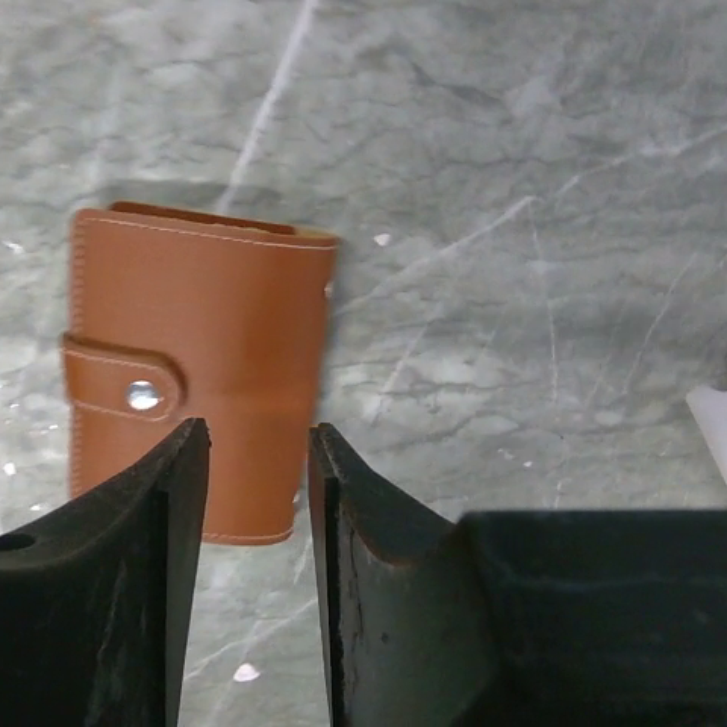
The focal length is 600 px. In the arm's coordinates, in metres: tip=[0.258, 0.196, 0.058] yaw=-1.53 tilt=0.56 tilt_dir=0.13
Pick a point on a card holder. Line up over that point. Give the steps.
Card holder: at (194, 371)
Spot straight below the gripper: (277, 379)
Gap right in the image ≈ -0.025 m
Gap up in the image ≈ 0.003 m
Image right, in the arm's axes = (cos(yaw), sin(yaw)) = (cos(-1.53), sin(-1.53)) = (0.041, -0.999)
Image up, in the arm's axes = (-sin(yaw), cos(yaw)) = (0.999, 0.041)
Move = gap right · image right + gap up · image up = -0.025 · (0.041, -0.999) + 0.003 · (0.999, 0.041) = (0.002, 0.025) m
Goal = tip + move = (0.258, 0.196) + (0.002, 0.025) = (0.260, 0.221) m
Length of the move = √(0.002² + 0.025²) = 0.025 m
Lined up before moving (within 0.02 m)? 0.025 ≥ 0.02, so no
